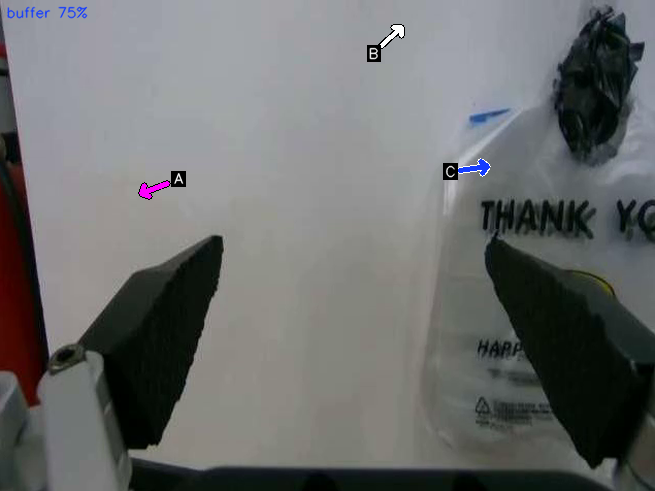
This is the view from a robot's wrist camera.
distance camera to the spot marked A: 501 millimetres.
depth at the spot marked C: 421 millimetres.
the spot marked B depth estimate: 426 millimetres.
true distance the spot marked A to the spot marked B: 411 millimetres.
